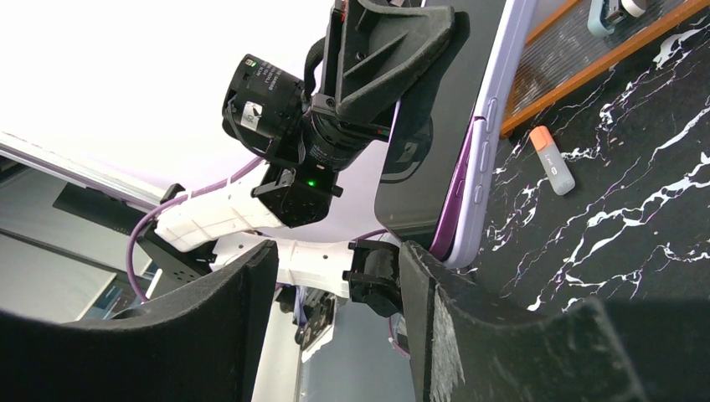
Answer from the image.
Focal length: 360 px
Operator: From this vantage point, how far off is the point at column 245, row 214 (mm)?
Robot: 394 millimeters
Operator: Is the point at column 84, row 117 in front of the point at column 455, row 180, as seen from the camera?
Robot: no
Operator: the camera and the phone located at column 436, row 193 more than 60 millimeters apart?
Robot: yes
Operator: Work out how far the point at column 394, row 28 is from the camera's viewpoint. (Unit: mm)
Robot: 191 millimeters
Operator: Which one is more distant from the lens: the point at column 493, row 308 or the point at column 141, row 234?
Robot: the point at column 141, row 234
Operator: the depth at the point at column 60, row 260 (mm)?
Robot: 2700 millimeters
